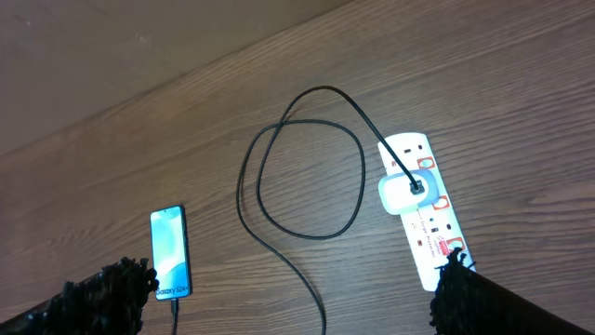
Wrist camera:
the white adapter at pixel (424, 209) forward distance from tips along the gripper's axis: 26.0cm
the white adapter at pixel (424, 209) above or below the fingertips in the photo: above
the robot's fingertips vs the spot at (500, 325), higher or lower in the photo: higher
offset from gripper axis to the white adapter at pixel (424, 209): right: 16.6cm, then down: 14.2cm
